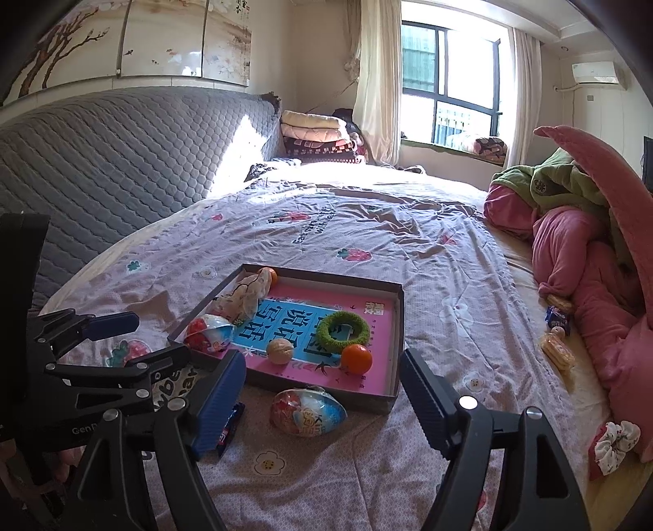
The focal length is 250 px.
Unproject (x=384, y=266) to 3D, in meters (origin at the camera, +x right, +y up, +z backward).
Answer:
(0.129, 0.042, -0.527)

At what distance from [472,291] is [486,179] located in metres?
2.74

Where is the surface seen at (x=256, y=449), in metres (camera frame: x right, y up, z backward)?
(-0.071, -0.171, -0.216)

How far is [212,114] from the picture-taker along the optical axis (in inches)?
38.02

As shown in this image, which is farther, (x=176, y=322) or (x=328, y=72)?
(x=328, y=72)

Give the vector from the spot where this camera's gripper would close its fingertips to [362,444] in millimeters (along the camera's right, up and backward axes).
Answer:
(38, -127, -90)

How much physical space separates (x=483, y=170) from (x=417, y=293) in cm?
280.9

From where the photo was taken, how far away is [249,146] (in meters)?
1.31

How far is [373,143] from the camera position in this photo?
2278 mm

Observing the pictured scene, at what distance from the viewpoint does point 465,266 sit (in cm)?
52.3

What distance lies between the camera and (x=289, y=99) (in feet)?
6.86

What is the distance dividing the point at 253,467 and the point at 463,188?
1.61 metres

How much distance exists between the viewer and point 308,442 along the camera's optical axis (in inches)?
8.76

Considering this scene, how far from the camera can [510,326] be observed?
0.34 m

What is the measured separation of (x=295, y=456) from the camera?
0.21 meters

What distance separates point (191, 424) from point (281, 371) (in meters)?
0.23

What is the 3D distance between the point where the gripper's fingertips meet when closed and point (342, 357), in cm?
16.5

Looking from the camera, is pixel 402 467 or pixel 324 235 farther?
pixel 324 235

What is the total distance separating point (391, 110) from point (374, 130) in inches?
12.40

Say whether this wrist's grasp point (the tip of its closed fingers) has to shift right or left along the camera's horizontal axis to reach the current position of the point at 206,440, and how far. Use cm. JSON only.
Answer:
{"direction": "left", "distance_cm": 4.3}

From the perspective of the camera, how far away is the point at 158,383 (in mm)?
263

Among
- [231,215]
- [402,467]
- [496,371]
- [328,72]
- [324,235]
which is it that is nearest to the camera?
[402,467]

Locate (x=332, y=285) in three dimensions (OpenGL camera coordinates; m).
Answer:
(0.015, 0.000, -0.446)

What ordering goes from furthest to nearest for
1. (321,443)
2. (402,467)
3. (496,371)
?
(496,371) → (321,443) → (402,467)

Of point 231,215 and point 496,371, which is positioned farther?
point 231,215

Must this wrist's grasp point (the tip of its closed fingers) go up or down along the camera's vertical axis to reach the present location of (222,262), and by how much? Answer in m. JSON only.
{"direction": "up", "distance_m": 0.088}

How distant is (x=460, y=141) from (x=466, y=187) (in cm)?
191.9
